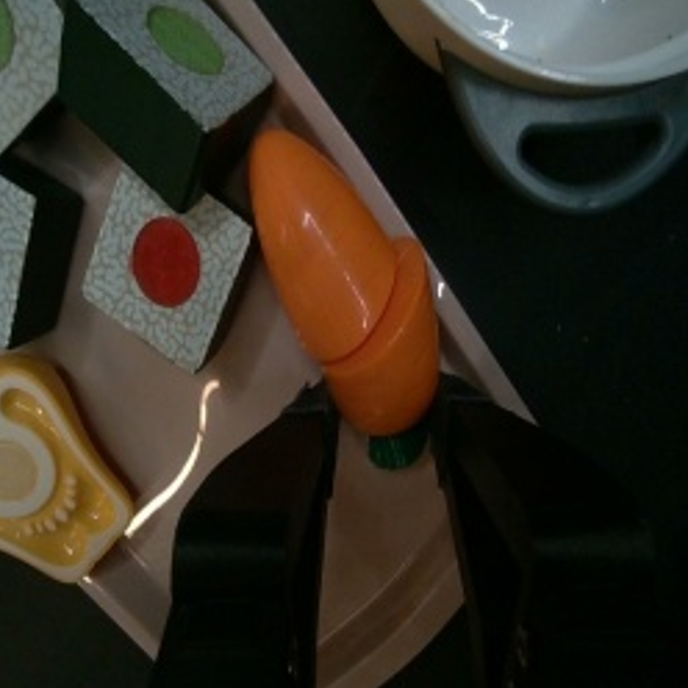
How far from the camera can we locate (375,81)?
0.135m

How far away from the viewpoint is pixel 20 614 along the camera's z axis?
17.6 cm

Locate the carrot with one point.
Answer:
(345, 278)

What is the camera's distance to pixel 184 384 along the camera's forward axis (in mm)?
151

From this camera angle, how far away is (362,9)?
131 millimetres

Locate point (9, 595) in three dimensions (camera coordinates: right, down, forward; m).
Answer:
(-0.134, 0.075, 0.174)

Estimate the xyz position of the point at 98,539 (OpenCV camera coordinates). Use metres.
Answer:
(-0.084, 0.050, 0.148)

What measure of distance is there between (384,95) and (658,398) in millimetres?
125

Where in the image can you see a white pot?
(559, 70)

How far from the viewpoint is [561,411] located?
15.5cm

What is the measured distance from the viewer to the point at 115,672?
18.1 centimetres

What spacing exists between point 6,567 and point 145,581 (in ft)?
0.192

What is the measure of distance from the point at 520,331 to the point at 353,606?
0.333ft

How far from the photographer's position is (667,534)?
0.536ft

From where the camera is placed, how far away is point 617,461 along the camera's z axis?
0.520 feet
